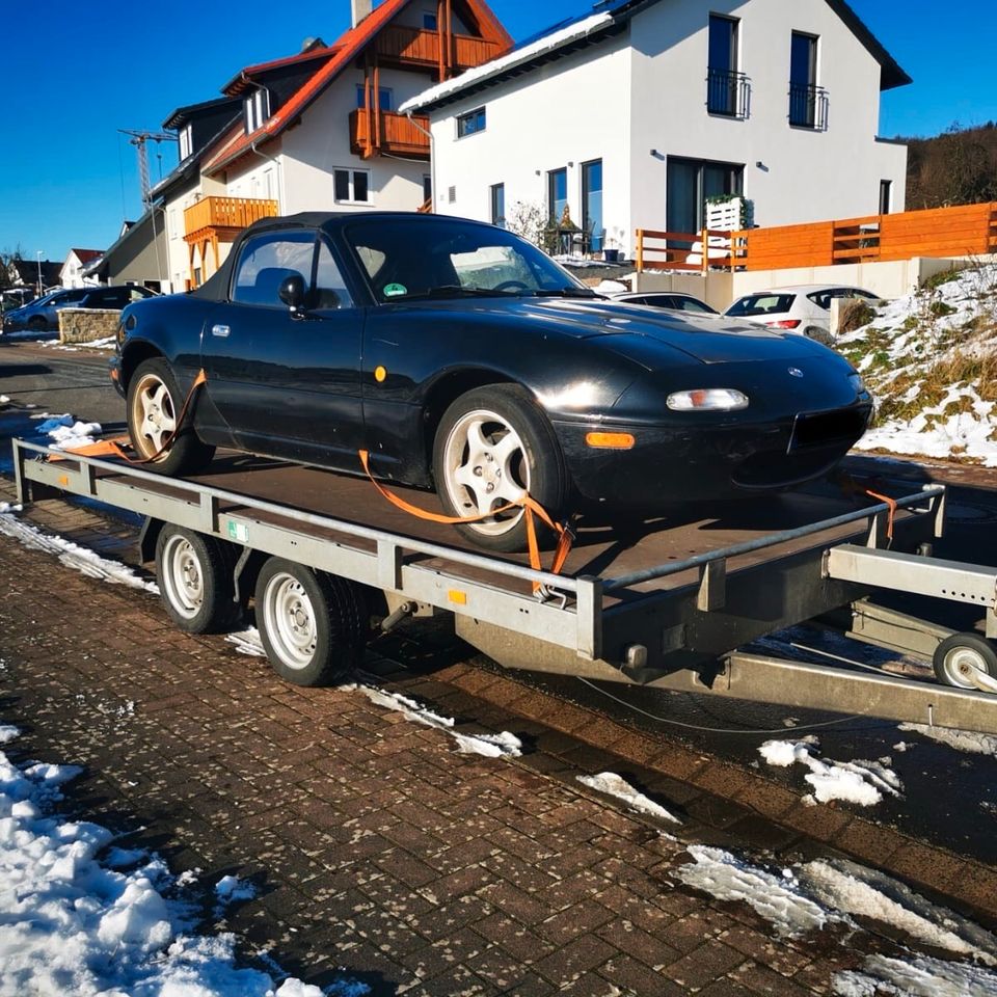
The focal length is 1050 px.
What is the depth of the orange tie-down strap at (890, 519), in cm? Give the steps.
Edges: (866, 488), (891, 541)
Physical size ≈ 24.4 cm
Size in the image = √((891 − 866)² + (541 − 488)²) = 59 px
Depth = focal length × physical size ÷ size in the image = 1050 × 24.4 ÷ 59 = 434.2 cm
